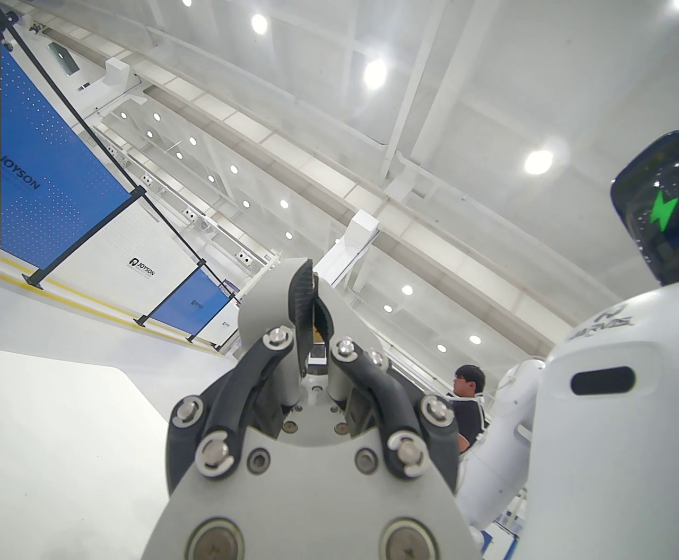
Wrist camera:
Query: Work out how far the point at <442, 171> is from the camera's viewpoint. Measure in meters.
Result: ~4.065 meters
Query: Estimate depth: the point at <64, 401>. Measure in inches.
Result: ~14.8 inches
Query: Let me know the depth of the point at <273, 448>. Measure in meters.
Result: ~0.070 meters
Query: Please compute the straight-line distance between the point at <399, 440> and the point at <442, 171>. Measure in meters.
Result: ~4.832 meters
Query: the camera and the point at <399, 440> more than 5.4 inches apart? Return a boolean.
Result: false
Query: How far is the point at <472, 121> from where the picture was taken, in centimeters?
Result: ~324.1 centimeters
